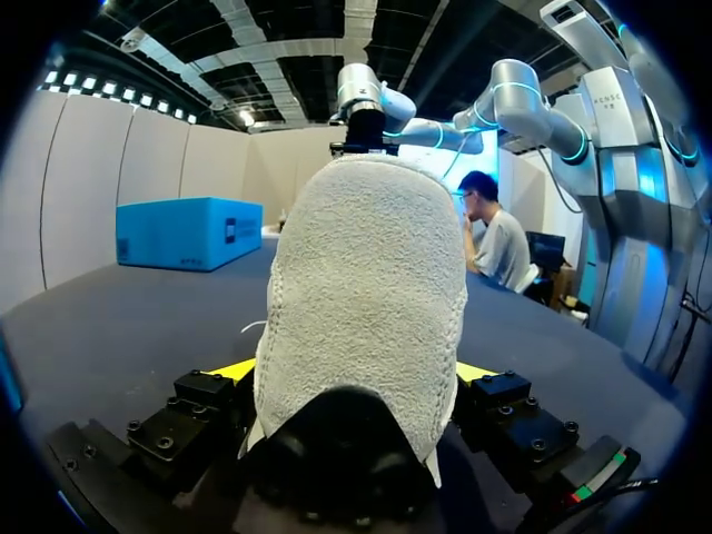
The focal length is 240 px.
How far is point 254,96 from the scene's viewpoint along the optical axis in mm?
3978

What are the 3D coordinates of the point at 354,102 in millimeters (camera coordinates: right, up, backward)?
(1, 340, -383)

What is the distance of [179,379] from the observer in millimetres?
60

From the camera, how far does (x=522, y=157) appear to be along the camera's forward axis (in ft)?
9.388

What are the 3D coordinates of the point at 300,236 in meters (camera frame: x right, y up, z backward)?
(-0.014, 0.010, -0.062)

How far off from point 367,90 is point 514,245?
0.883m

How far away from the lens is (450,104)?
3.904 m

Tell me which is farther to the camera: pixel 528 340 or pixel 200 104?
pixel 200 104

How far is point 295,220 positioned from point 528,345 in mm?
277

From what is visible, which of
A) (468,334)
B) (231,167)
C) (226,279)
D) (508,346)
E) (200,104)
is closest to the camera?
(508,346)

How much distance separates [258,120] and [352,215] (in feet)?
22.256

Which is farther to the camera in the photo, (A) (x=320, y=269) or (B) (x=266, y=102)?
(B) (x=266, y=102)

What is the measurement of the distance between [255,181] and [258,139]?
1.772ft

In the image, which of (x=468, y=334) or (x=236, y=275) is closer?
(x=468, y=334)

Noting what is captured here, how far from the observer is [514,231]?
0.877 metres

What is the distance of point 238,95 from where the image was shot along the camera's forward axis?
150.41 inches

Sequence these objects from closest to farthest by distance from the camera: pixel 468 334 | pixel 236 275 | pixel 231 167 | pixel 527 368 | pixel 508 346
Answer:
pixel 527 368 < pixel 508 346 < pixel 468 334 < pixel 236 275 < pixel 231 167

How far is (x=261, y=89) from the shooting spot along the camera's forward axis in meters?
3.789

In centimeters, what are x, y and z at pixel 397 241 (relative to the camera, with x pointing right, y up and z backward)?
(1.1, 0.8, -6.1)

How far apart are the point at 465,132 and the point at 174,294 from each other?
3.013 feet

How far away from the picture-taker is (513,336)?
0.231m

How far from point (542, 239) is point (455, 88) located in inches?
145.14

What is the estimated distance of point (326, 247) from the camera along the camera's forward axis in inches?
2.35
